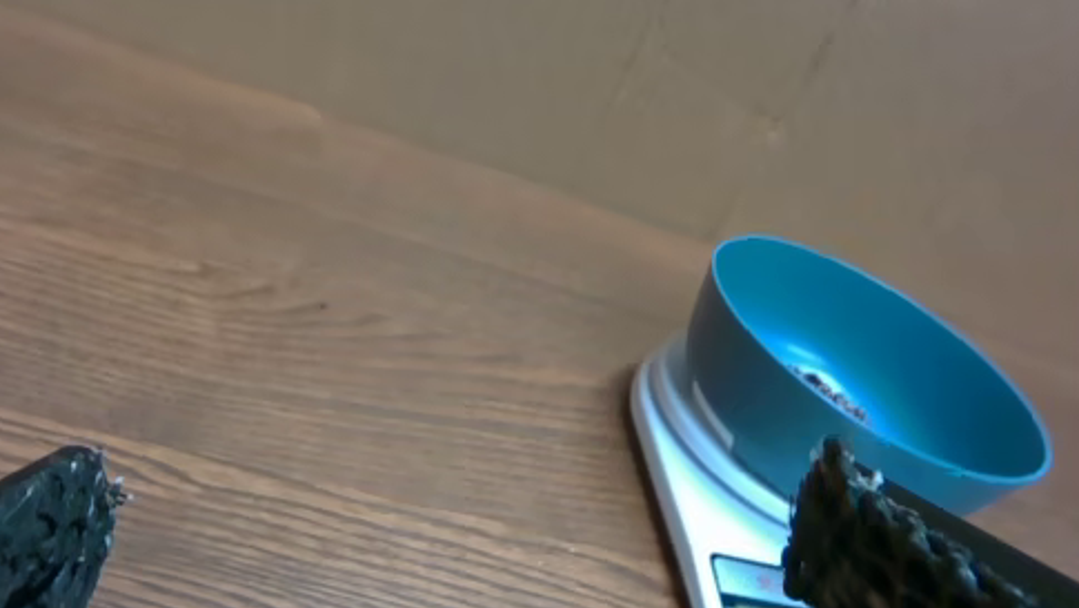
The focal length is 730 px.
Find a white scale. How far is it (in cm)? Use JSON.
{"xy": [726, 513], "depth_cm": 32.9}
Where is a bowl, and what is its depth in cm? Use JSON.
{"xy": [822, 355], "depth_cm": 42.7}
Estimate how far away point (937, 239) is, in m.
0.681
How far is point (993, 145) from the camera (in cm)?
63.5
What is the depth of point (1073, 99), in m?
0.614
